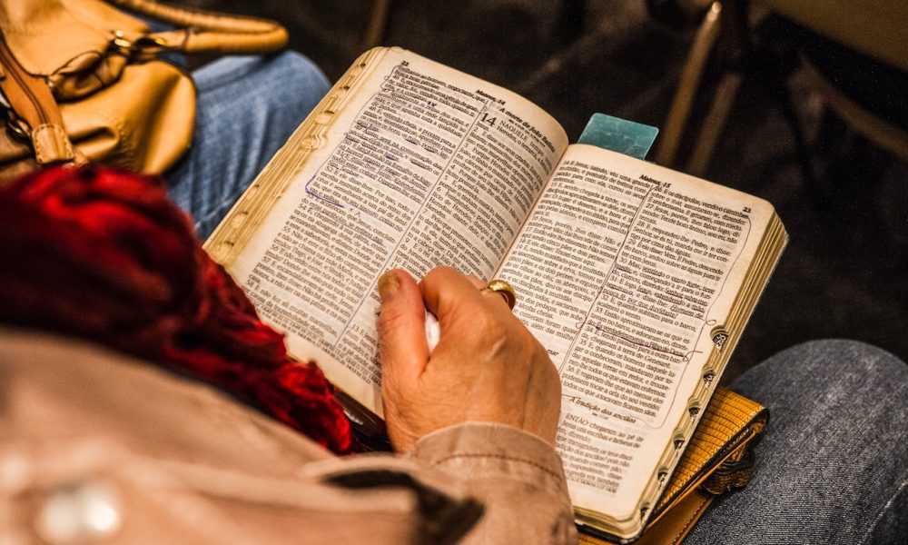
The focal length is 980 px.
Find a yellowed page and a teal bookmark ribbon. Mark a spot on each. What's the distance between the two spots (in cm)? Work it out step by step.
Yellowed page: pixel (627, 308), depth ≈ 43.8 cm
Teal bookmark ribbon: pixel (619, 135), depth ≈ 49.0 cm
Gap in the image plane ≈ 8.5 cm
Depth gap = 49.0 - 43.8 = 5.2 cm
Straight-line distance = sqrt(gap in the image plane^2 + depth gap^2) = sqrt(8.5^2 + 5.2^2) = 10.0 cm
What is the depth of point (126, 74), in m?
0.48
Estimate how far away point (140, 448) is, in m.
0.26
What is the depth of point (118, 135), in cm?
46.5
